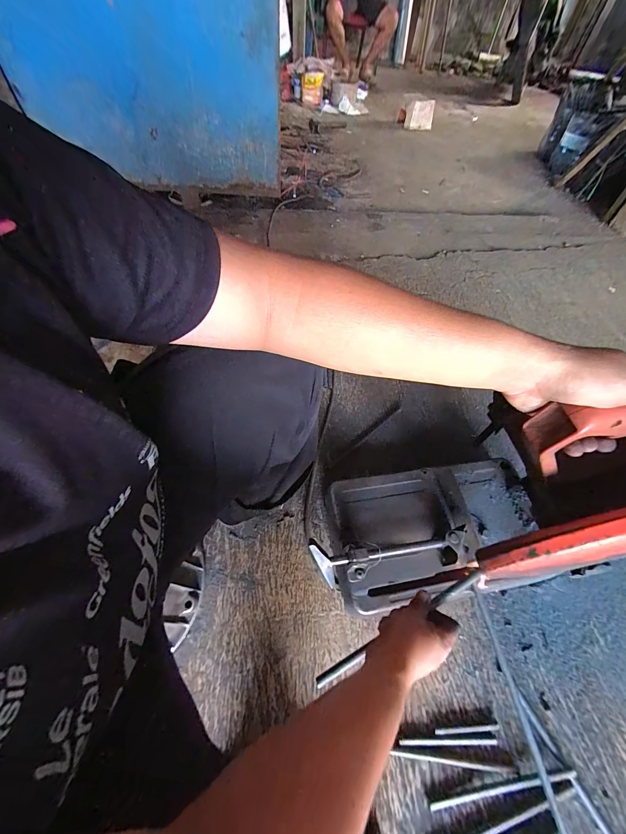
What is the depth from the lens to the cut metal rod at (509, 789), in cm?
49.5
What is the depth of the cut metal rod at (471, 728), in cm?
53.4
